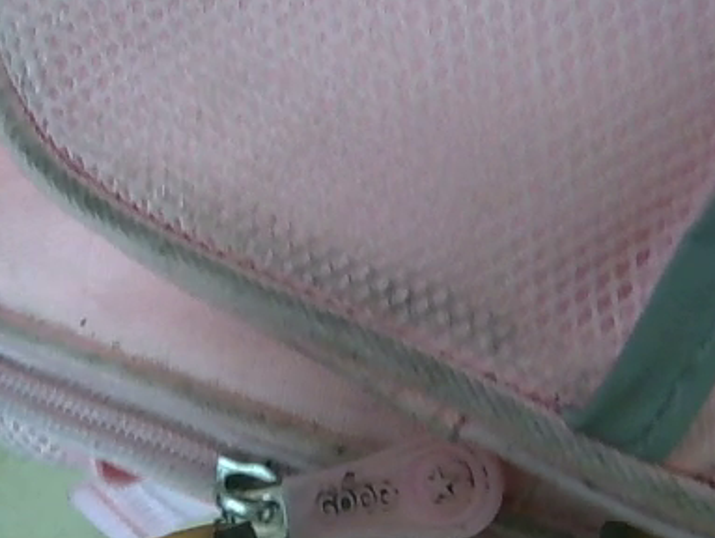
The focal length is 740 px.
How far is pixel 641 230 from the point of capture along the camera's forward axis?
68 mm

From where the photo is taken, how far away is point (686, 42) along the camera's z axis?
64mm

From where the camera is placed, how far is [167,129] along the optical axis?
8.5 cm

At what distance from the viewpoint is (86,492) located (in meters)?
0.22

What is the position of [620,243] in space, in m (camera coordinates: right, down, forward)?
(0.025, -0.002, 0.069)

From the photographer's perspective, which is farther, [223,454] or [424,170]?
[223,454]

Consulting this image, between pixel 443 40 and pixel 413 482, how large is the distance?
4.7 cm

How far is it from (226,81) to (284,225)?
1.7cm

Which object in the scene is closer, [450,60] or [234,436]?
[450,60]

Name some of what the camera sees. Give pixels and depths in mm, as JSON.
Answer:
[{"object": "bag", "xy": [389, 90], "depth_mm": 75}]

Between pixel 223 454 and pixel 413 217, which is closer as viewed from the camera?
pixel 413 217

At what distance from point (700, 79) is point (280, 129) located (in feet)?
0.14

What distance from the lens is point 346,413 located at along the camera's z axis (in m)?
0.09

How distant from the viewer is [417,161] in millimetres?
76

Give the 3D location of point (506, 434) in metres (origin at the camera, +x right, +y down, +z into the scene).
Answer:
(0.015, 0.017, 0.074)

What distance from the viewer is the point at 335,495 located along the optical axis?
0.09m

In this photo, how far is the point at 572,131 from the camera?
69 mm

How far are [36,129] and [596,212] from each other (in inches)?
2.59
